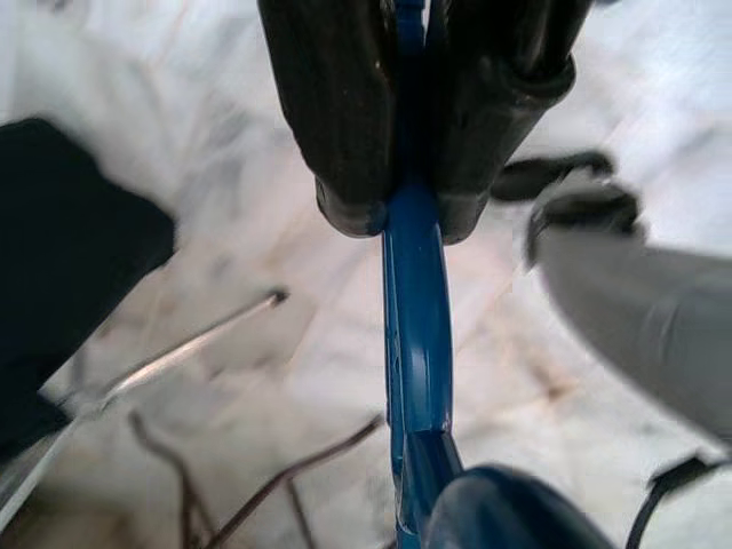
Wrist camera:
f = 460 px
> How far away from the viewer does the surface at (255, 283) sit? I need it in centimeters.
Around 82.1 centimeters
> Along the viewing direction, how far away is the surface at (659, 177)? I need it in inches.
Around 25.0 inches
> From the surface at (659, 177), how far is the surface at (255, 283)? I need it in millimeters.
Around 646 millimeters
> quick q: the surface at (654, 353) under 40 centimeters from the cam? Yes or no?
Yes
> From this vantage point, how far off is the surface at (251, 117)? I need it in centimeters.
Around 71.6 centimeters
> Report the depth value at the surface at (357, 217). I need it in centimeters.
Around 7.9 centimeters
